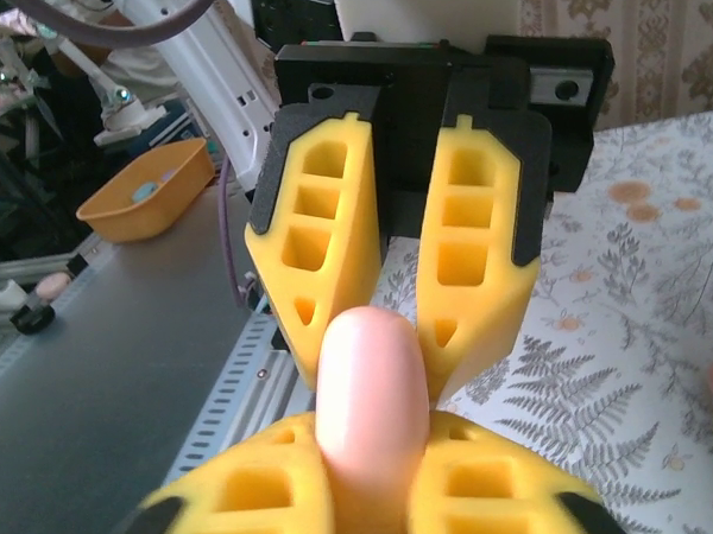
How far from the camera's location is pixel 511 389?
348 millimetres

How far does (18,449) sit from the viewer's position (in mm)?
474

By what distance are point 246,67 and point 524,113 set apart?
1.101ft

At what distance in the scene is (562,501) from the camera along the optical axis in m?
0.060

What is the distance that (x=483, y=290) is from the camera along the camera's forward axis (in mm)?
96

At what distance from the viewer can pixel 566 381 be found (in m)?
0.338

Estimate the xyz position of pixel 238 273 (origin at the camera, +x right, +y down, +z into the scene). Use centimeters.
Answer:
(-15.0, 0.8, 59.3)

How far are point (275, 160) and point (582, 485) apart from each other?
93mm

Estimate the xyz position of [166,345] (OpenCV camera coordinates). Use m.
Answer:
(-0.214, 0.089, 0.527)

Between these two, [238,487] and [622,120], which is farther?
[622,120]

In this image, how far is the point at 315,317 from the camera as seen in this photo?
101 millimetres

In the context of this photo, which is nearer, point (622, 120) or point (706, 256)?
point (706, 256)

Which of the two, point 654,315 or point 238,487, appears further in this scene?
point 654,315

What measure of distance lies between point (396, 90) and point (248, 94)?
0.295 meters

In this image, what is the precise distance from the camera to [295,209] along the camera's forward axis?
111 mm

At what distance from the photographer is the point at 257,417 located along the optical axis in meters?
0.406

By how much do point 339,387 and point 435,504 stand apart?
2.3 centimetres

